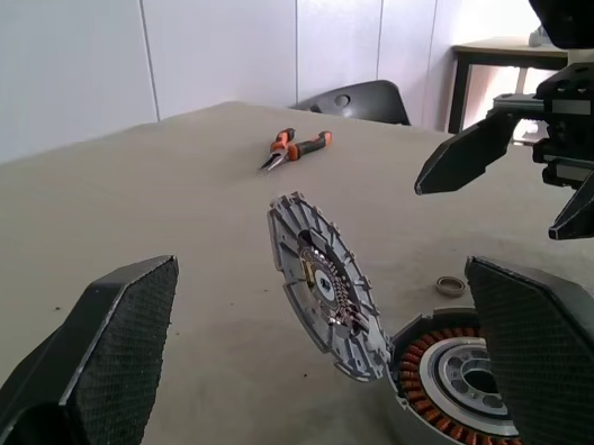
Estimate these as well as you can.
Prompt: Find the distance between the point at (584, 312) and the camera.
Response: 7 cm

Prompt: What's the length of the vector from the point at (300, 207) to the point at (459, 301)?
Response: 16 cm

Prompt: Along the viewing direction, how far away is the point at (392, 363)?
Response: 22 cm

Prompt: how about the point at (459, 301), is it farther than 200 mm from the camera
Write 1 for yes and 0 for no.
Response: 1

